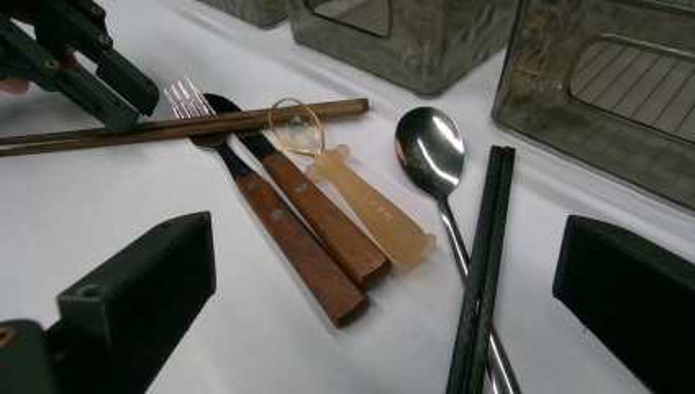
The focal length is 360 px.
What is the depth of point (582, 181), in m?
0.173
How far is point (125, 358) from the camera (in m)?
0.058
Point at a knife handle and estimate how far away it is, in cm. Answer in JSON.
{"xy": [341, 299], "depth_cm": 13.7}
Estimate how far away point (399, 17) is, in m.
0.207
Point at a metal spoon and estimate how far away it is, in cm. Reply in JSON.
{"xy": [430, 151], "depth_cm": 18.5}
